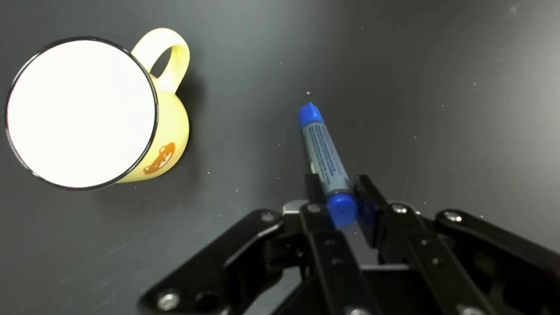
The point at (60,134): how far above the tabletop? 3 in.
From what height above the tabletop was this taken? 11 in.
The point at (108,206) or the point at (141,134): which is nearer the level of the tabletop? The point at (108,206).
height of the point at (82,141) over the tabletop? 3 in.
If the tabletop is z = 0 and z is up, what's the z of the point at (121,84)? 3 in.
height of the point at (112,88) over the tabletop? 3 in.
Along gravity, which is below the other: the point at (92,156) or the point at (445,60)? The point at (445,60).
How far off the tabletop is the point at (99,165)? 3 in.
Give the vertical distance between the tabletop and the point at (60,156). 3 in.
